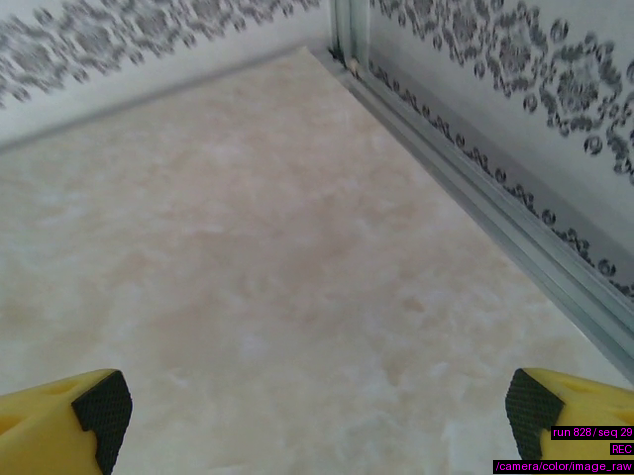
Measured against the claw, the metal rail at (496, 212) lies right.
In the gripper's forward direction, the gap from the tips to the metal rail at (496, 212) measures 21.8 cm.
